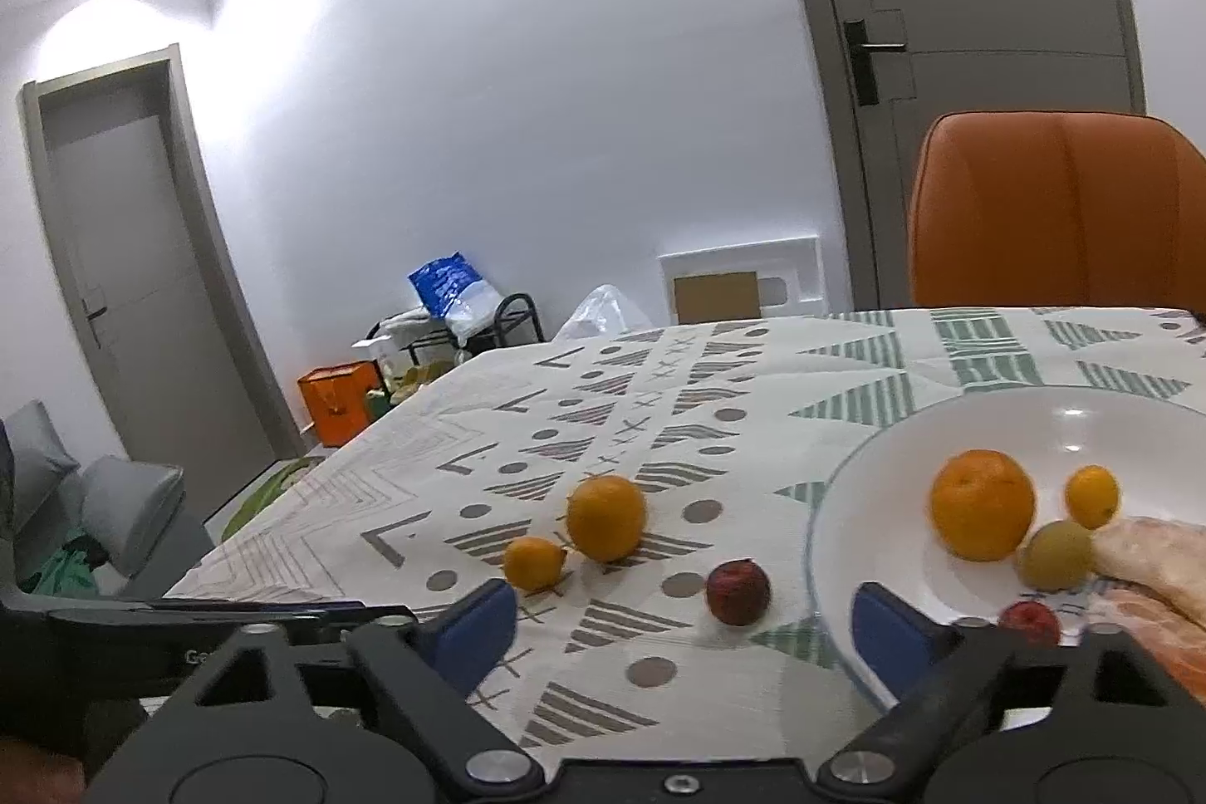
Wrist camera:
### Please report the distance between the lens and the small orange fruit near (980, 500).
20.4 centimeters

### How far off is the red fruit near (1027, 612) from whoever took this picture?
16.7 centimeters

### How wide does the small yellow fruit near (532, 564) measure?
2.7 centimeters

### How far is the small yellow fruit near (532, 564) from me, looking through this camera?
26.5 centimeters

